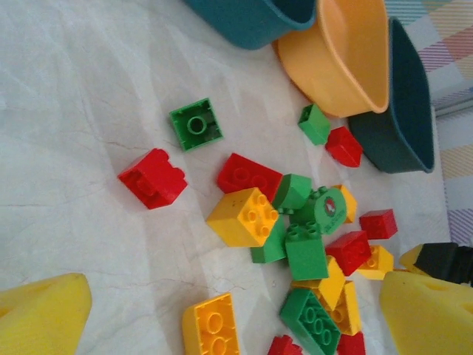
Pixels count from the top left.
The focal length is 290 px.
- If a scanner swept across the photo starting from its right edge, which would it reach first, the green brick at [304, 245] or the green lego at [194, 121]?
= the green brick
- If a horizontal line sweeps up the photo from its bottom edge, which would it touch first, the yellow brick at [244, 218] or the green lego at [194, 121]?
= the yellow brick
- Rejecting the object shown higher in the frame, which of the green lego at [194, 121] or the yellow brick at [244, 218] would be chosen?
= the yellow brick
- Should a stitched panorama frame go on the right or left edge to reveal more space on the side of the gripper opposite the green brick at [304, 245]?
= left
